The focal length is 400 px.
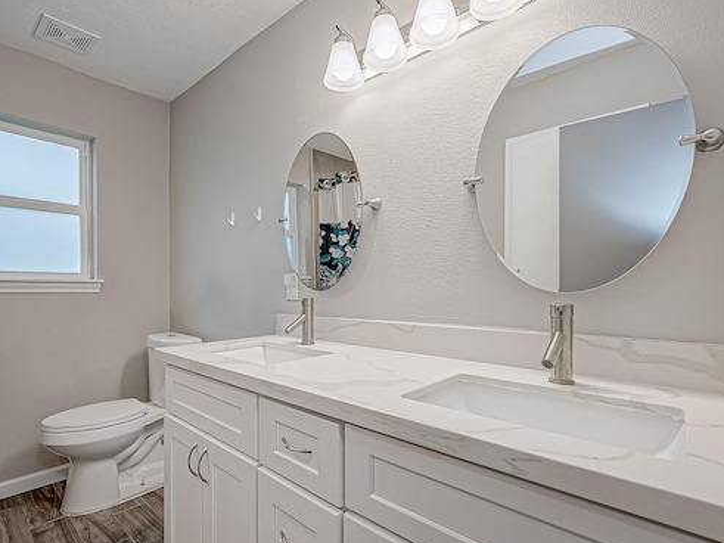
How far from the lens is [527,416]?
93 cm

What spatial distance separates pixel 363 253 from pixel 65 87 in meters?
2.15

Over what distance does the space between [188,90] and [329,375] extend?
2.42 meters

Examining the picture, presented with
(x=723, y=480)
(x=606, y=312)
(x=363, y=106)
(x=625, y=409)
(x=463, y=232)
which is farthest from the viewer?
(x=363, y=106)

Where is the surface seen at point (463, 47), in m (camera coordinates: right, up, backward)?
(0.32, 0.70, -1.30)

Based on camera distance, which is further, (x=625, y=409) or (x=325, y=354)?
(x=325, y=354)

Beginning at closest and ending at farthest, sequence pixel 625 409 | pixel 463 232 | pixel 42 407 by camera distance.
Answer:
1. pixel 625 409
2. pixel 463 232
3. pixel 42 407

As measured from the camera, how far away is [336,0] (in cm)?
170

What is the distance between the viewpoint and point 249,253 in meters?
2.12

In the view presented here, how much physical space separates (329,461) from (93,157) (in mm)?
2544

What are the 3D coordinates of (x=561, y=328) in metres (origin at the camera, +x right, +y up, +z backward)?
(0.46, -0.13, -0.94)

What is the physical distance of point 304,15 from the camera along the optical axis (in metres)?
1.86

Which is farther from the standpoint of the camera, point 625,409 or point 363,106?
point 363,106

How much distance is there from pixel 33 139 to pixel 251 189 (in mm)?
1395

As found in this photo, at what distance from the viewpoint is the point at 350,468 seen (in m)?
0.80

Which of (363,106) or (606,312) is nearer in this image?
(606,312)

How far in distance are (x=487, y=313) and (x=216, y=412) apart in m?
0.87

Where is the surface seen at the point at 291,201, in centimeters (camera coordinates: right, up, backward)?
(-33, 32, -188)

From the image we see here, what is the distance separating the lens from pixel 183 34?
2089 mm

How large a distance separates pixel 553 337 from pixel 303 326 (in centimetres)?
99

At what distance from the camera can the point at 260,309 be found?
205 centimetres

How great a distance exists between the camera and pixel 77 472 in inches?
75.8

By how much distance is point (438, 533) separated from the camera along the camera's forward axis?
66cm
